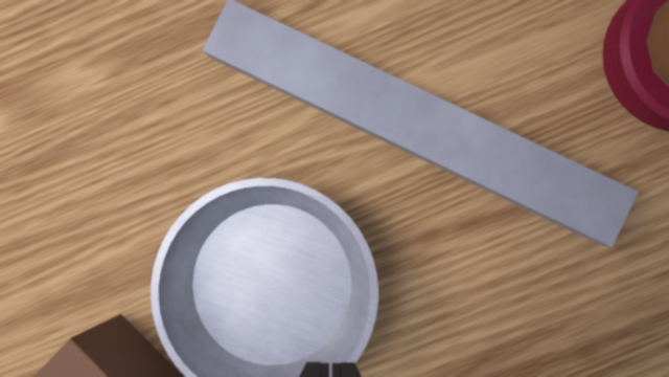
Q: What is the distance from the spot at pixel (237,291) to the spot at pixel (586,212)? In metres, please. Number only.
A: 0.199
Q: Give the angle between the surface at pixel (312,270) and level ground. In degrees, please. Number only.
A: 0
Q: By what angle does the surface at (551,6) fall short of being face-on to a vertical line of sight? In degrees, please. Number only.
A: 0
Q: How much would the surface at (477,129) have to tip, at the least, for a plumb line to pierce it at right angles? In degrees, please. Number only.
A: 0
